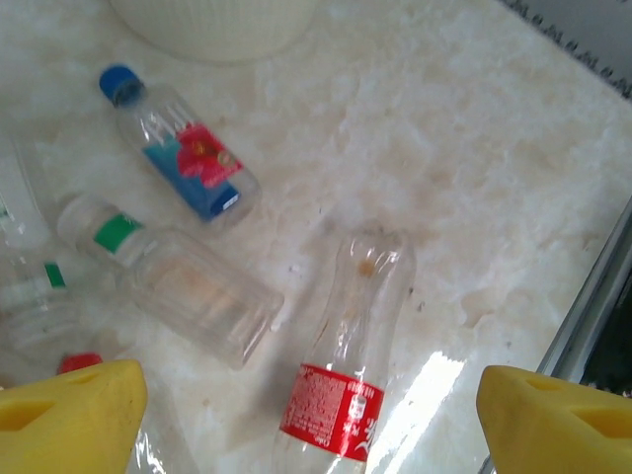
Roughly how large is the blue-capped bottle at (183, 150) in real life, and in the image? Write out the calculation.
Real span ≈ 16.3 cm
Edges: (107, 69), (245, 215)
Span in pixels = √((245 - 107)² + (215 - 69)²) = 201 px
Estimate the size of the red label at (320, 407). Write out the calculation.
Real span ≈ 5.8 cm
Edges: (290, 398), (375, 426)
Span in pixels = √((375 - 290)² + (426 - 398)²) = 89 px
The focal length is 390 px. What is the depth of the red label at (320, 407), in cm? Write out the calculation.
Depth = focal length × real span / span in pixels = 390 × 5.8 / 89 = 25.4 cm
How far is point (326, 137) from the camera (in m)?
0.373
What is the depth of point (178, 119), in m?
0.289
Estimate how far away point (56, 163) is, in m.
0.319
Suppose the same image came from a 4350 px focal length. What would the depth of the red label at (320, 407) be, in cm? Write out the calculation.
Depth = focal length × real span / span in pixels = 4350 × 5.8 / 89 = 283.5 cm
